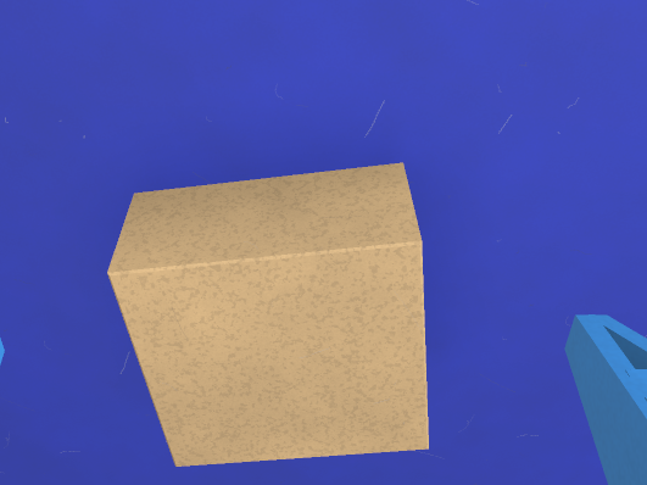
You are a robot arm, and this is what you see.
farther target (pixel (191, 475), the box at (279, 315)) = pixel (191, 475)
camera-to-pixel (446, 17) distance (cm) = 24.8
pixel (492, 369) minus pixel (478, 17) depth (cm) = 9.8
pixel (407, 430) depth (from camera) (cm) = 29.1
pixel (431, 99) distance from lens (cm) = 26.5
camera-to-pixel (249, 255) distance (cm) = 24.1
